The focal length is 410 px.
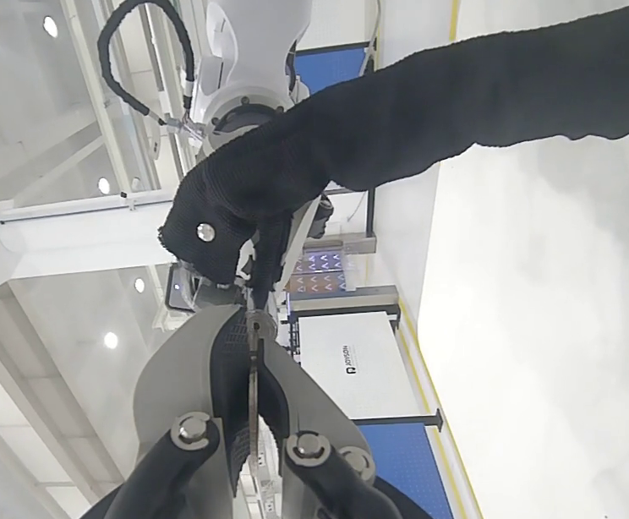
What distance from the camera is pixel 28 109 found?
4350 millimetres

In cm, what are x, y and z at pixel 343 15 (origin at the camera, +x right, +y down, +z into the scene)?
(25.1, -224.9, 423.3)

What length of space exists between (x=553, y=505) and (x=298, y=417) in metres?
0.413

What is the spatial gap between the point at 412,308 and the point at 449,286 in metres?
3.001

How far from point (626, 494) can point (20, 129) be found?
18.168ft

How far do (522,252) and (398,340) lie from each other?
141.90 inches

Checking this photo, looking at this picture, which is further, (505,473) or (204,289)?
(505,473)

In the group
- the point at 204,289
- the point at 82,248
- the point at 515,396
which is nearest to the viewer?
the point at 204,289

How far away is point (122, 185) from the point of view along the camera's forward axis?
16.794 ft

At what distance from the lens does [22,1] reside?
13.753 feet

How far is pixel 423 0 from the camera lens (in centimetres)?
309.0

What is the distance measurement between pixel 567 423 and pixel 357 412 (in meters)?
2.911

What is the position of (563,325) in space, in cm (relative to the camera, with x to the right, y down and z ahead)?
(22.1, 5.8, 38.3)

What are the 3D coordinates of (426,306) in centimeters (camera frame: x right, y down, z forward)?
(21.2, 9.0, 80.2)

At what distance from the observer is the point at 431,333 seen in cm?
76.9

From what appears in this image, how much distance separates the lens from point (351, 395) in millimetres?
3198

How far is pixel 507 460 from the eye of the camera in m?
0.468

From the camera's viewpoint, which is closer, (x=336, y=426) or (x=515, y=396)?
(x=336, y=426)

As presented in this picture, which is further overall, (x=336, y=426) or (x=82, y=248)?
(x=82, y=248)

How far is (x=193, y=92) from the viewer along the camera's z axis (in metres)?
0.331

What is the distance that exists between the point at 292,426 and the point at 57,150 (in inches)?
225.78

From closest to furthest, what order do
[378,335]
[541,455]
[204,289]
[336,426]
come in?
[336,426]
[204,289]
[541,455]
[378,335]

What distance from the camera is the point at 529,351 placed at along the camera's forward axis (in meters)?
0.436
